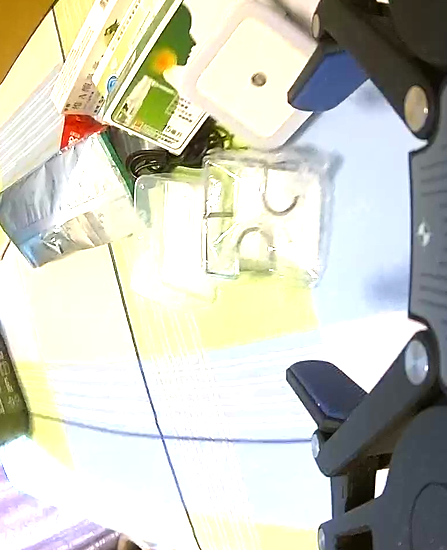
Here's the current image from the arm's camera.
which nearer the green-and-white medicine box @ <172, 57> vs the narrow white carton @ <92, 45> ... The green-and-white medicine box
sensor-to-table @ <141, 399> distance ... 36cm
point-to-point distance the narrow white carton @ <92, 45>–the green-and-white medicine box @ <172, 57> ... 10cm
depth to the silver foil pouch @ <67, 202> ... 31cm
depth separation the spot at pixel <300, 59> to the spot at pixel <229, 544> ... 14cm
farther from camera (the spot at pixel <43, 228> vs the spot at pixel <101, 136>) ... The spot at pixel <43, 228>
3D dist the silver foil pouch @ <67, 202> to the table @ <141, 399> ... 18cm
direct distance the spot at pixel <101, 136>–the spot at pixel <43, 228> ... 10cm
